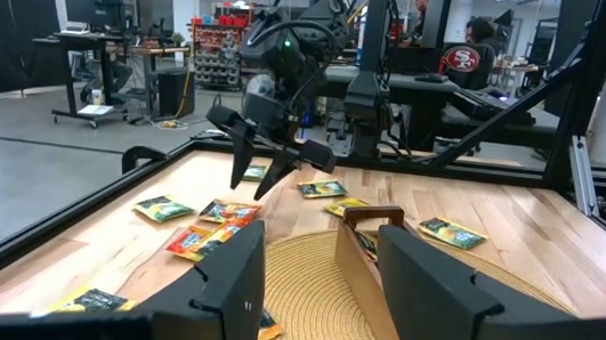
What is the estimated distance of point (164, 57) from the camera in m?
3.718

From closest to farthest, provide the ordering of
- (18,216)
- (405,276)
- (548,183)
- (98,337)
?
(98,337) → (405,276) → (548,183) → (18,216)

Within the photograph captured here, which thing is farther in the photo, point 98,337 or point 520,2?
point 520,2

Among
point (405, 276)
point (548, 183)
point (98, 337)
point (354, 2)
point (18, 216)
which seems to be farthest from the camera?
point (18, 216)

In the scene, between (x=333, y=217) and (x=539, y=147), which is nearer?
(x=333, y=217)

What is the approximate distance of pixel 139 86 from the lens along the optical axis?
12.275 feet

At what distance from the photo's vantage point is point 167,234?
451mm

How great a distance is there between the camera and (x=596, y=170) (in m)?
0.704

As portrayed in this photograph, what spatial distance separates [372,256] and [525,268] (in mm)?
207

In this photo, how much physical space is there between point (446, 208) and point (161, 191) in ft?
1.429

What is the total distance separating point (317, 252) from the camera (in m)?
0.437

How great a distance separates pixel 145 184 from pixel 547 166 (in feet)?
2.319

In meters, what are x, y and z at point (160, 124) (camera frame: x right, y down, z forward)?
(-1.309, -0.411, 3.345)

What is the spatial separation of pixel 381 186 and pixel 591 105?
38.1cm

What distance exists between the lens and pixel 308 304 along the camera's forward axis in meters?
0.357

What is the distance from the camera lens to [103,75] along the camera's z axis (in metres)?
3.523

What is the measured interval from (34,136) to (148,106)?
3.284 ft

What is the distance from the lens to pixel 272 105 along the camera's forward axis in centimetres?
45.7

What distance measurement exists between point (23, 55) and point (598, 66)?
4.598 meters

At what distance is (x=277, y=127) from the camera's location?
0.469 meters

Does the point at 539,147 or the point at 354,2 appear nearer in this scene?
the point at 354,2

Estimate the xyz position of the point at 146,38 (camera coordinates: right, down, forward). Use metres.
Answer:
(-1.643, -1.380, 3.825)

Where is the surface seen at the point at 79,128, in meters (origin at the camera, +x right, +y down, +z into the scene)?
(-1.943, -0.361, 3.135)
